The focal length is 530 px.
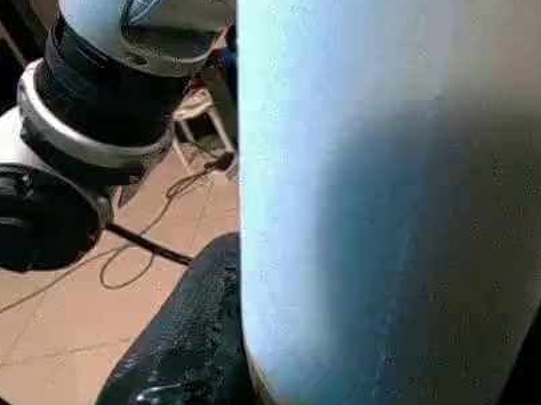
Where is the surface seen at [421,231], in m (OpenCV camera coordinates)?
(0.015, 0.003, 0.051)

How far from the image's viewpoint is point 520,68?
43mm

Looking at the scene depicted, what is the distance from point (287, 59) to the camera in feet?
0.166

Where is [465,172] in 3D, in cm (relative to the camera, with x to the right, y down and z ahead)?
(1.8, -0.3, 4.8)

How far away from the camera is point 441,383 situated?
0.062 m

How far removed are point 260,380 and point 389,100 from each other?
43 mm

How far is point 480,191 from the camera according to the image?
0.049m

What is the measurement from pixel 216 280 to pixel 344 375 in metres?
0.028

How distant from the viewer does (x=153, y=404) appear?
0.061 meters

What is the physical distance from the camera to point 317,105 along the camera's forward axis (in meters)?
0.050

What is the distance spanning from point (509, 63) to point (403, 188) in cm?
1.4

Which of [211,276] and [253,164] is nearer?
[253,164]

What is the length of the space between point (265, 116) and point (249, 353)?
0.111ft

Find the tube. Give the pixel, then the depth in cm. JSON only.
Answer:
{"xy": [428, 173], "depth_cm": 4.8}

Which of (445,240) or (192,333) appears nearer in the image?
(445,240)

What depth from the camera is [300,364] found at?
0.064 metres

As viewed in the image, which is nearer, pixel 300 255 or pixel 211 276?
pixel 300 255

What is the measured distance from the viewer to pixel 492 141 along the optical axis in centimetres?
4.6
